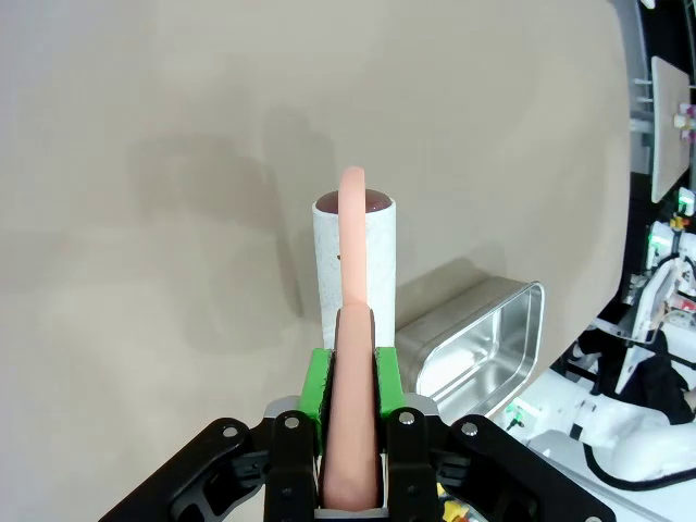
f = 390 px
(1) Is the surface at (x=209, y=447) nearer to the camera than the surface at (x=110, y=221), or the other way round?
Solution: The surface at (x=209, y=447)
(2) What's nearer the camera in this picture, the surface at (x=221, y=268) or the surface at (x=367, y=387)?
Solution: The surface at (x=367, y=387)
(3) Is the distance from the camera to the surface at (x=337, y=39) greater than the distance to the surface at (x=90, y=337)?
Solution: Yes
(4) depth from camera for the surface at (x=645, y=266)
Round it.
Solution: 133 centimeters
(5) What's the straight distance from the surface at (x=645, y=266) over to the surface at (x=221, y=268)? Round it.
Solution: 173 centimeters
(6) How far do you reckon the surface at (x=110, y=221) is from the surface at (x=90, y=337)? Round it.
Solution: 7 centimeters
